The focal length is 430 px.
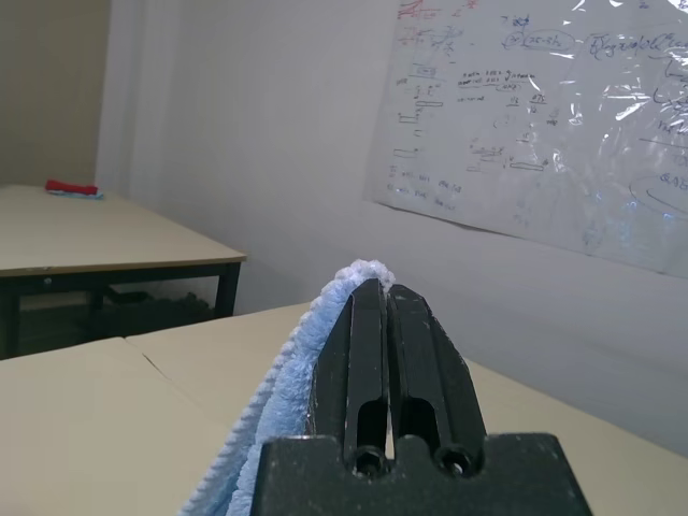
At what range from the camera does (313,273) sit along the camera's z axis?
1.598m

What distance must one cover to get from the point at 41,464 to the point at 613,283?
1.111m

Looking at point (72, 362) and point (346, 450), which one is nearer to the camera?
point (346, 450)

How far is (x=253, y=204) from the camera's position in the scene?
5.869ft

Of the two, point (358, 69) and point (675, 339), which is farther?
point (358, 69)

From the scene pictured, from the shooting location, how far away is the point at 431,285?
1.286 meters

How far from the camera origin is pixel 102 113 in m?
2.134

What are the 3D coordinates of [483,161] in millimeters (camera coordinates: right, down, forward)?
(399, -262, 1156)

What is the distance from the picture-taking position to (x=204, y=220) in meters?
2.017

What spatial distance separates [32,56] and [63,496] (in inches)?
83.38

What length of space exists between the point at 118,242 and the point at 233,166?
656 millimetres

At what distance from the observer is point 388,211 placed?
4.472 feet

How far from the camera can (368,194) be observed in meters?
1.408

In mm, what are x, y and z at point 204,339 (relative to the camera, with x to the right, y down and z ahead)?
(-251, 154, 802)

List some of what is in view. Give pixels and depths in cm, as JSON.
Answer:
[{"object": "whiteboard sheet", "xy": [516, 129], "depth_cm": 109.3}, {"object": "white wall", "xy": [281, 129], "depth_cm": 164.4}]

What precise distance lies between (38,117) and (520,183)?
82.38 inches

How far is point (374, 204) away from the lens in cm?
139.5

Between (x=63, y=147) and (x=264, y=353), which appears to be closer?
(x=264, y=353)
